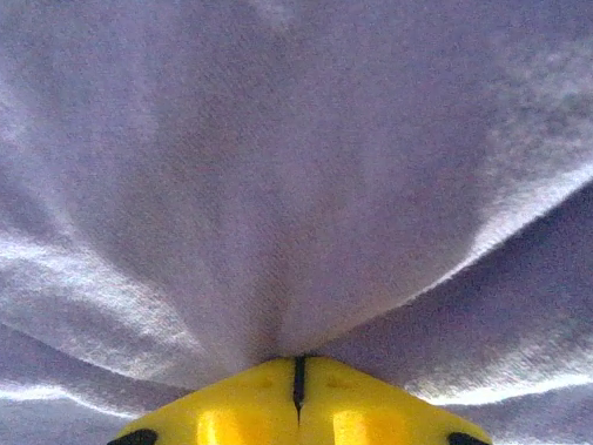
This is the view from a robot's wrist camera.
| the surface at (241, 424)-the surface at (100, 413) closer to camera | The surface at (241, 424) |
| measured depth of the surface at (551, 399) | 0.099 m |
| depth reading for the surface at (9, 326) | 0.094 m |
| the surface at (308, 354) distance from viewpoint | 0.091 m |
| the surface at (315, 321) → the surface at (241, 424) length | 0.022 m |
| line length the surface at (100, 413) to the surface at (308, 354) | 0.050 m |
